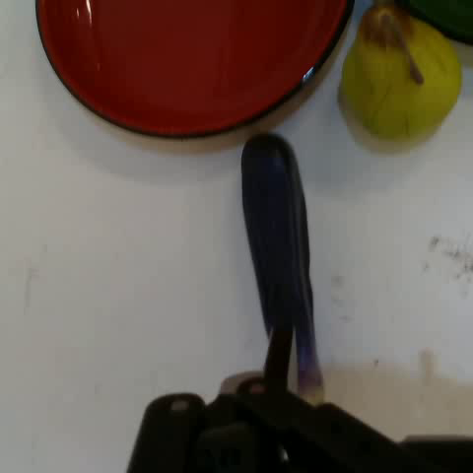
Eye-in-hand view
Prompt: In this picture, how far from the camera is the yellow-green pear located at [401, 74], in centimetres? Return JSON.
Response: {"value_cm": 35.1}

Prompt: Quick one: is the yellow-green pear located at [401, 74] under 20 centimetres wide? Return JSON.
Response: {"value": true}

